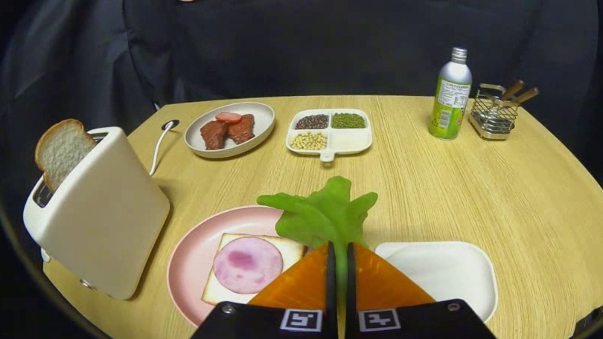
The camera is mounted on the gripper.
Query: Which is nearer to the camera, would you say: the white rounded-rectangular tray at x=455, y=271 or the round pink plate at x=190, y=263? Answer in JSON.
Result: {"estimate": "white rounded-rectangular tray"}
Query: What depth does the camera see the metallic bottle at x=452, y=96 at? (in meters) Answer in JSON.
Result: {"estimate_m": 0.358}
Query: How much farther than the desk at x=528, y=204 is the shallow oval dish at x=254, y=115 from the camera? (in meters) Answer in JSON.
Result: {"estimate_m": 0.315}
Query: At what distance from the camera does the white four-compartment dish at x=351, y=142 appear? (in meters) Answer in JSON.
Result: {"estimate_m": 0.436}
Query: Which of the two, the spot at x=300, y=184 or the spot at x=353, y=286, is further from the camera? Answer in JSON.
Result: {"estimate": "spot at x=300, y=184"}
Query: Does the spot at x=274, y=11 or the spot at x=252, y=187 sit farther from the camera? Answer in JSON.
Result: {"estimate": "spot at x=274, y=11"}
